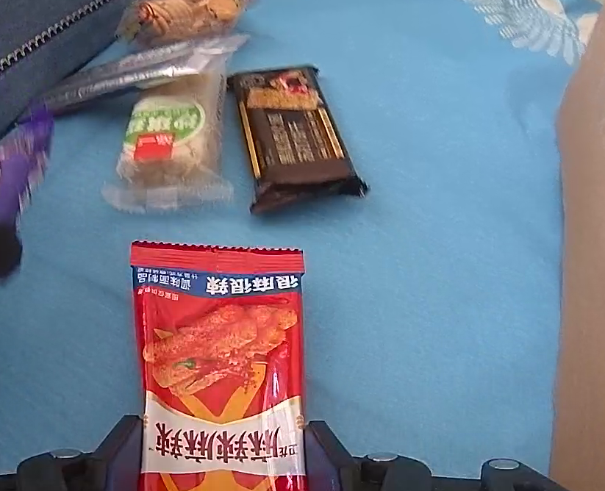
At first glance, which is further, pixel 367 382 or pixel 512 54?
pixel 512 54

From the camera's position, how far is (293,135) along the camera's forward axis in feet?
0.865

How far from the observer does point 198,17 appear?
1.018 ft

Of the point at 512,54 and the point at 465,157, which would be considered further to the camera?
the point at 512,54

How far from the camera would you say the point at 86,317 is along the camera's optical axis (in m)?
0.200

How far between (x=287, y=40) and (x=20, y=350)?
0.894 feet

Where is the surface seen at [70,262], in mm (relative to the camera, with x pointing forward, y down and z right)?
(218, 6, -98)

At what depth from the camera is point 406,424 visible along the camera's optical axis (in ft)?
0.616

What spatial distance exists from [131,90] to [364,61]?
6.44 inches

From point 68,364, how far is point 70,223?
75 millimetres

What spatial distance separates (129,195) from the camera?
240 millimetres

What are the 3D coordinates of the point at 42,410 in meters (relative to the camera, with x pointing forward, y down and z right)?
(0.171, 0.057, -0.091)

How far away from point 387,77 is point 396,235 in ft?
0.455

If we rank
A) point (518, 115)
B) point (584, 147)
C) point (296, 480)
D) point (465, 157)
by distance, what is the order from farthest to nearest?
point (518, 115) > point (465, 157) > point (584, 147) > point (296, 480)

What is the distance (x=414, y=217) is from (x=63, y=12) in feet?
0.805

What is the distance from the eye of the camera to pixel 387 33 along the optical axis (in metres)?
0.384

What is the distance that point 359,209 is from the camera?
0.847ft

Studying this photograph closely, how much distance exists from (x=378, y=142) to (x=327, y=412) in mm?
160

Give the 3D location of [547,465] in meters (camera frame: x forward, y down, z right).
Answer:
(0.181, 0.079, 0.095)

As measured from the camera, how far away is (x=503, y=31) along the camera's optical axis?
0.414 meters

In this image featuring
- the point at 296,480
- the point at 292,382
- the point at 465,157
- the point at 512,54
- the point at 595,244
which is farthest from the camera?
the point at 512,54

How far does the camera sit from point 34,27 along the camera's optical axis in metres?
0.282

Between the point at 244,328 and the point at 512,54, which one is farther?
the point at 512,54
